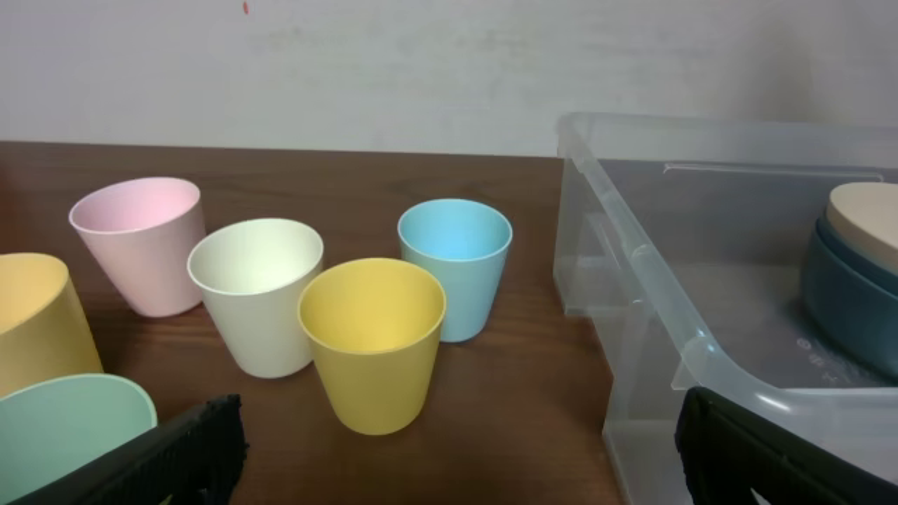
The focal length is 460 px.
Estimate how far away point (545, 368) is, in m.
0.318
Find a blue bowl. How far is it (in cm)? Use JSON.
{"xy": [852, 307], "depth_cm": 30.6}
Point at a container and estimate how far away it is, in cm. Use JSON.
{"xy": [696, 195], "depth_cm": 37.6}
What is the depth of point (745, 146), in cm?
35.2
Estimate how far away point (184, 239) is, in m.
0.307
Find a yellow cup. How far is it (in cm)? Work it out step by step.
Location: (372, 303)
Edges: (356, 260), (411, 421)
Apparent size = sqrt((411 - 356)**2 + (421 - 260)**2) = 170 px
Physical size ~ 10.1 cm
Depth = focal length * physical size / apparent size = 460 * 10.1 / 170 = 27.3 cm
